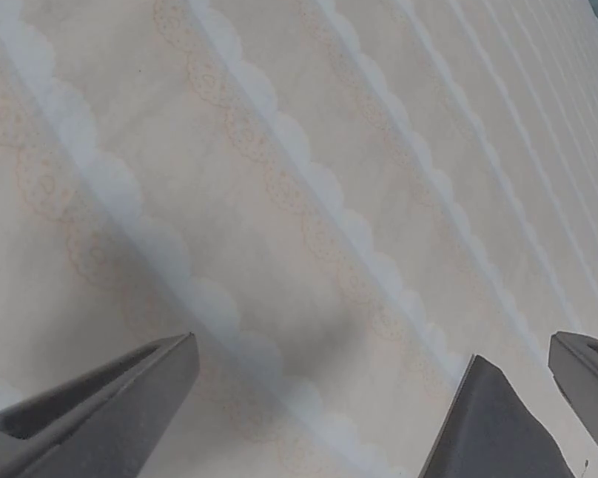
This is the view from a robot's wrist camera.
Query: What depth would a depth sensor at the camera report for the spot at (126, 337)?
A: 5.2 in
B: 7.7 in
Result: A
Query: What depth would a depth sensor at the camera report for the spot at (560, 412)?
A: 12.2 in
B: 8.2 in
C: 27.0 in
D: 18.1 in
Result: A
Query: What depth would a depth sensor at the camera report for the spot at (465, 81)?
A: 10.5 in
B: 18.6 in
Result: A
